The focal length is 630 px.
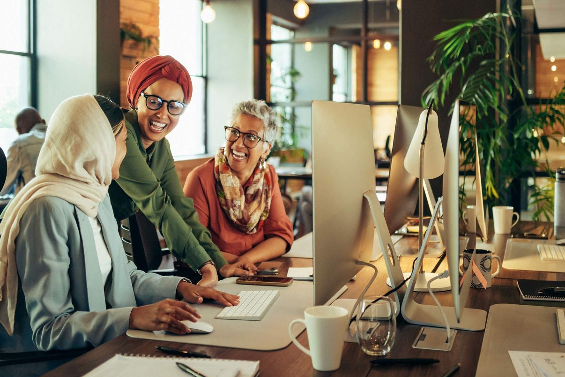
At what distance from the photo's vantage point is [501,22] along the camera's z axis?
404 centimetres

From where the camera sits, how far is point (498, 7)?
173 inches

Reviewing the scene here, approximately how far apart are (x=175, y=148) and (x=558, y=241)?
5567 mm

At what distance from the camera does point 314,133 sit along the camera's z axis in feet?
4.03

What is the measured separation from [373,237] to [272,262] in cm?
69

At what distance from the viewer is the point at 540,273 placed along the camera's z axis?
2.15 metres

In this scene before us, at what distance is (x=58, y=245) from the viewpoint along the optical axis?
1.59 meters

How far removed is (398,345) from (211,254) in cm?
109

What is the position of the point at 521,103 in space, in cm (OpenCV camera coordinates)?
(243, -86, 619)

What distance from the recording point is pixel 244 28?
804 centimetres

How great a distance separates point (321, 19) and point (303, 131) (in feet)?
7.77

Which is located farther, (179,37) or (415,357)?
(179,37)

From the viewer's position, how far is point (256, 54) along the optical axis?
8121mm

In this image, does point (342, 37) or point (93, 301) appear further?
point (342, 37)

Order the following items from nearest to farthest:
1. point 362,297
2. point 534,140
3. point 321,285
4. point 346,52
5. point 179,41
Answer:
point 321,285, point 362,297, point 534,140, point 179,41, point 346,52

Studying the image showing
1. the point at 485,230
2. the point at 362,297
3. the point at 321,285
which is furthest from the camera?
the point at 485,230

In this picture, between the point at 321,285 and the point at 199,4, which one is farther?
the point at 199,4

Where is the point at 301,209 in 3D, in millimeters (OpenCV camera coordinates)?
(133, 136, 4205)

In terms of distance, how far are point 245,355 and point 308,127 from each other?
7.27m

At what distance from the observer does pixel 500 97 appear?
4.68 meters

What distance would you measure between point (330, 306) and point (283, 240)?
1.32m

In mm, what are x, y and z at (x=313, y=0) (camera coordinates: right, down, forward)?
(493, -2968, 9721)

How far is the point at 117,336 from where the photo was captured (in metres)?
1.56
